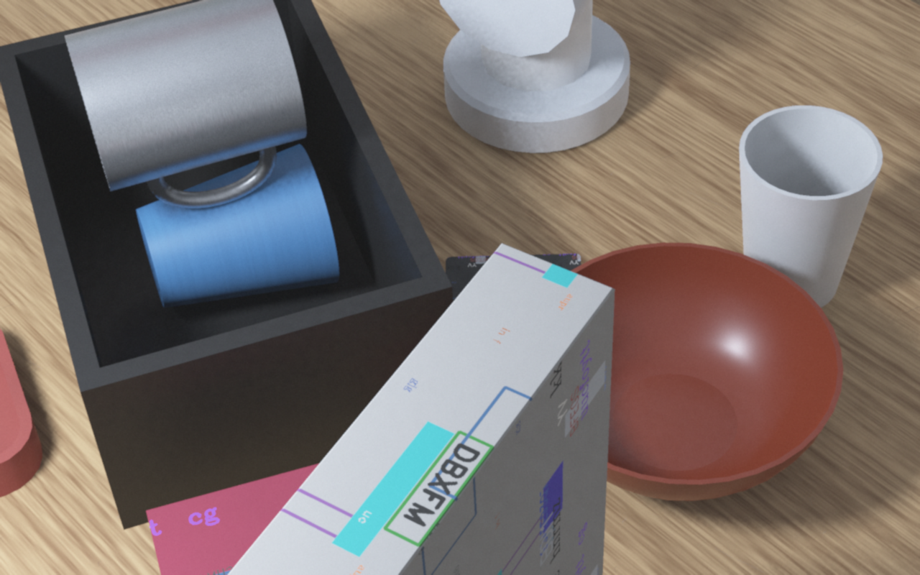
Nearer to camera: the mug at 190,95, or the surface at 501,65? That's the mug at 190,95.
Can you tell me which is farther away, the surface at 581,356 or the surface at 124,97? Looks like the surface at 124,97.
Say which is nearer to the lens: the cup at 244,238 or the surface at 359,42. Pretty sure it's the cup at 244,238.
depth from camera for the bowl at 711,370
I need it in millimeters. Maybe 991 mm.
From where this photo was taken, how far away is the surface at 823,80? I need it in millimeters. It's roughly 1177 mm from the lens.
